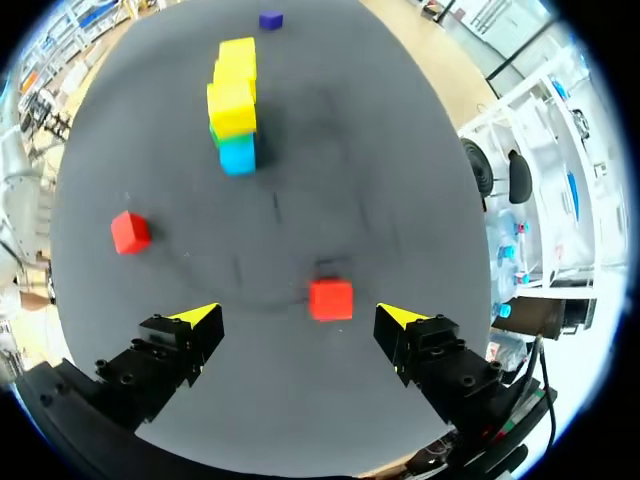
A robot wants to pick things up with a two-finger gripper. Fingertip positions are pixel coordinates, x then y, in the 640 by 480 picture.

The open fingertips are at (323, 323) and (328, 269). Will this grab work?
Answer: Yes

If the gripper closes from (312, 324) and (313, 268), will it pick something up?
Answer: Yes

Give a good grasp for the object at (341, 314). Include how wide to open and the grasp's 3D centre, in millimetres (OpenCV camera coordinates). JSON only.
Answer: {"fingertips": [[297, 298], [355, 295]], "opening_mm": 54, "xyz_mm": [19, 57, 184]}

